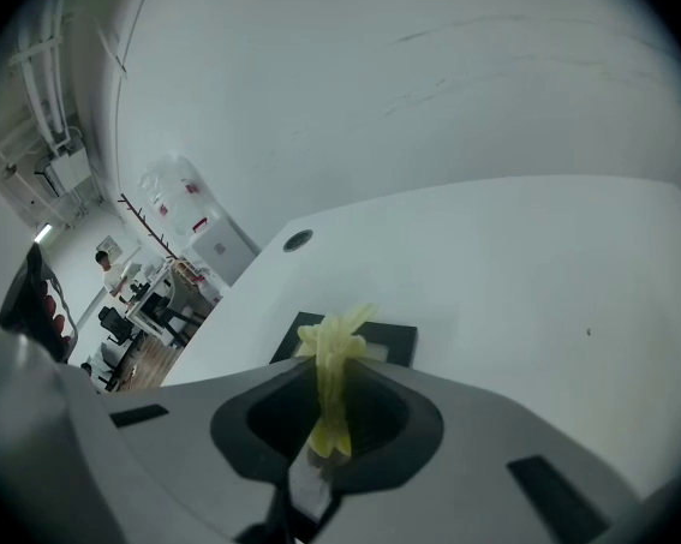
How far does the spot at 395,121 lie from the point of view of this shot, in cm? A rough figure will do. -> Approximately 39 cm.
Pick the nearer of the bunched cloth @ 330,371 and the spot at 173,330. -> It looks like the bunched cloth @ 330,371 is nearer.
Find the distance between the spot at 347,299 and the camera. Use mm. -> It's 192 mm away.
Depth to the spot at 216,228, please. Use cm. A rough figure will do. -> It's roughly 93 cm from the lens.
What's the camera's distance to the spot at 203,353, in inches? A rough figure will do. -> Maybe 9 in.
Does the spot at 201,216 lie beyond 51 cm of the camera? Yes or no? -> yes
